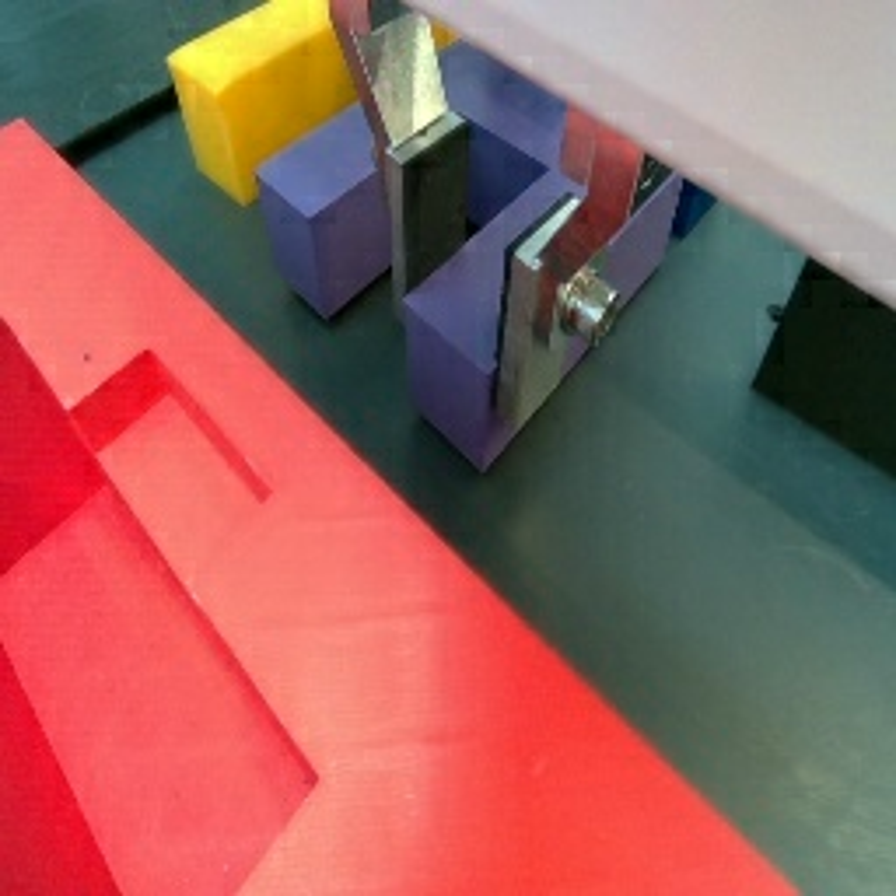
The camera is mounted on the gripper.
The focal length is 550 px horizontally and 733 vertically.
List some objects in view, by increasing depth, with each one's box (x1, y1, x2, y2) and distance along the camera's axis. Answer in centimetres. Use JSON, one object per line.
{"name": "red plastic tray", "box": [0, 122, 794, 896], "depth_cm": 7.7}
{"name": "blue block", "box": [672, 182, 718, 238], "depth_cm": 20.1}
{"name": "yellow block", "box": [168, 0, 354, 203], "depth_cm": 21.0}

